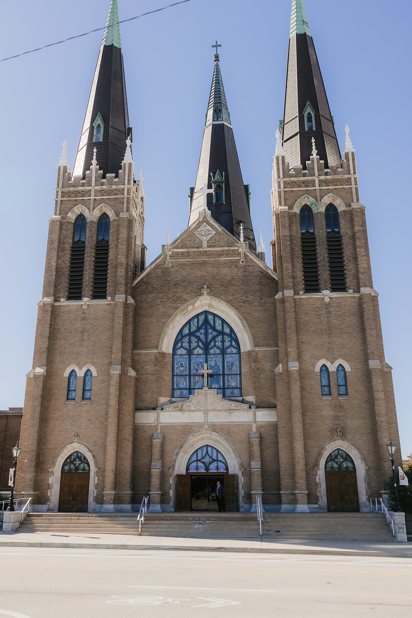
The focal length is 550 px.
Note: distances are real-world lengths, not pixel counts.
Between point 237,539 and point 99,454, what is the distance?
28.9ft

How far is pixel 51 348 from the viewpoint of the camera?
2726cm

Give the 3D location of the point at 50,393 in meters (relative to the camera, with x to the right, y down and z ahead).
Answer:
(-7.57, 4.12, 26.51)

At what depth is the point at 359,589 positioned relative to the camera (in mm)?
9410

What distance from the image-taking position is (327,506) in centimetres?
2400

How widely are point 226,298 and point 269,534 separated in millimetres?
11831

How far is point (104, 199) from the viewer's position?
29857mm

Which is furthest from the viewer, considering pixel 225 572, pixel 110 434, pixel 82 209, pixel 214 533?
pixel 82 209

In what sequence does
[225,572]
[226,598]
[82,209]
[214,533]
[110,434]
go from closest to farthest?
[226,598]
[225,572]
[214,533]
[110,434]
[82,209]

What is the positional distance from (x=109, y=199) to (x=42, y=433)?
41.8 feet

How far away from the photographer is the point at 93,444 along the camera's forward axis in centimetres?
2549

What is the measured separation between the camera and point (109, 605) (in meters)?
7.70

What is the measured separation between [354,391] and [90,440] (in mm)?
12491

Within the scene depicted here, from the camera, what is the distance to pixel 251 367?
26656 millimetres

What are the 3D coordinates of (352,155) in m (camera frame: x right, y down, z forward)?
(8.01, -8.39, 29.84)

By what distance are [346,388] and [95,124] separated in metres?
21.1

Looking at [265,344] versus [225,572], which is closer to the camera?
[225,572]

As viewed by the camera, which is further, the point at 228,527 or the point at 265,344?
the point at 265,344

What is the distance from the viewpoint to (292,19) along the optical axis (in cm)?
3686

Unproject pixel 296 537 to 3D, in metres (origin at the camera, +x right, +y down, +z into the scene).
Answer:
(3.26, 8.23, 19.80)

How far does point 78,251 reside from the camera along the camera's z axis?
29.3 metres

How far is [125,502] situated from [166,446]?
10.0 ft

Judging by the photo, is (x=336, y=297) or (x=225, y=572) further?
(x=336, y=297)
